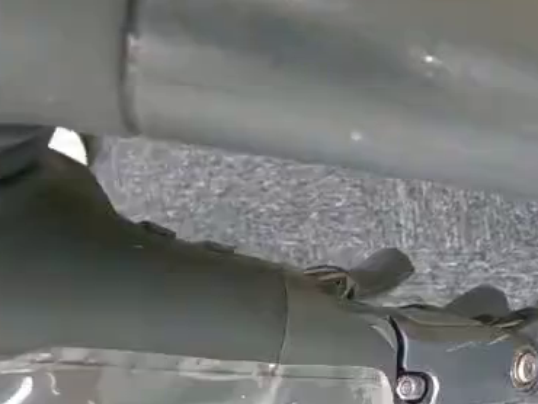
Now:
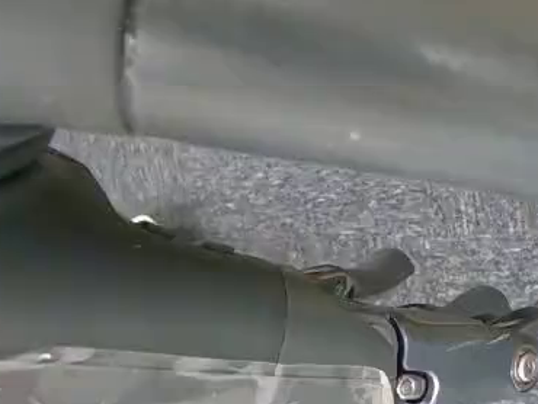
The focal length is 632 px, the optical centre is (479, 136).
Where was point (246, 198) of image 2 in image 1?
[186, 206]
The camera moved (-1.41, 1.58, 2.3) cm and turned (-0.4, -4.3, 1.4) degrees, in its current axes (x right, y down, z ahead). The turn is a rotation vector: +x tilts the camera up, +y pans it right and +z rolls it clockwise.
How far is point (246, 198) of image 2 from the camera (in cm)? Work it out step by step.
Match in image 1: (186, 206)
Lens distortion: small
With the camera's turn undone = (186, 206) rotated by (0.4, 4.3, -1.4) degrees = (244, 206)
Shift in y = 206 - 198 = 8 px, too small to triangulate
Depth by eye ≈ 94.3 cm
